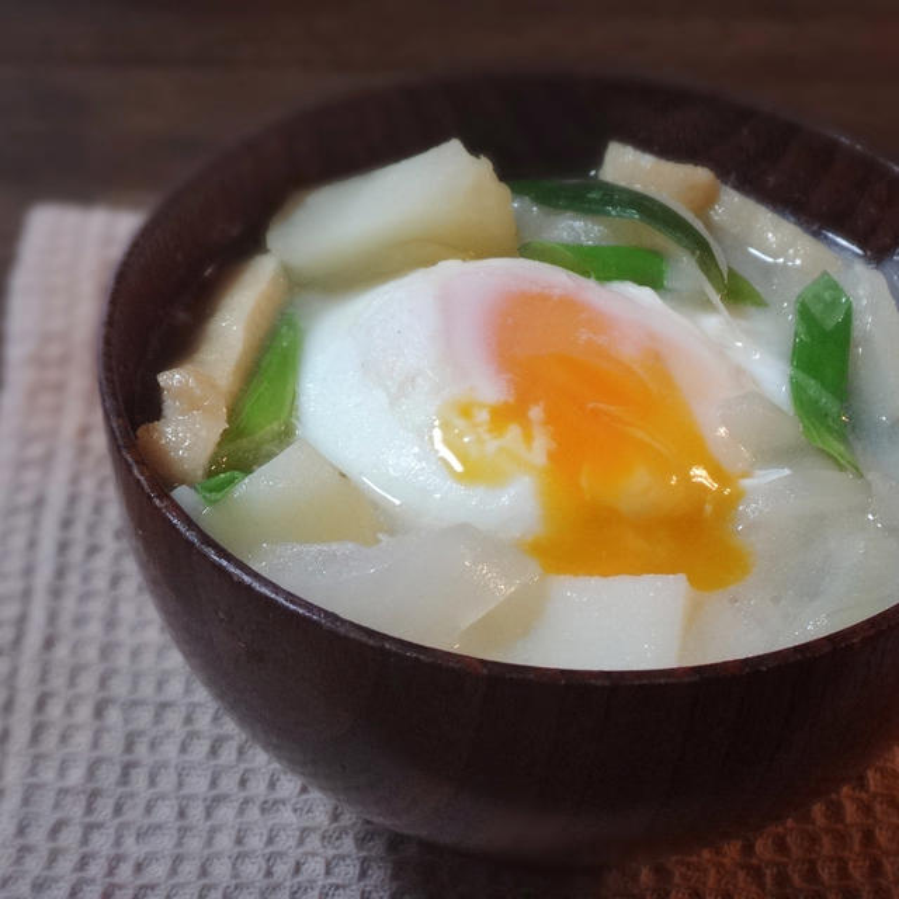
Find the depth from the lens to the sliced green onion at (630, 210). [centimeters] 27.8 centimeters
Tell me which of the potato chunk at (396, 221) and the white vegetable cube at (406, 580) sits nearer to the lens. the white vegetable cube
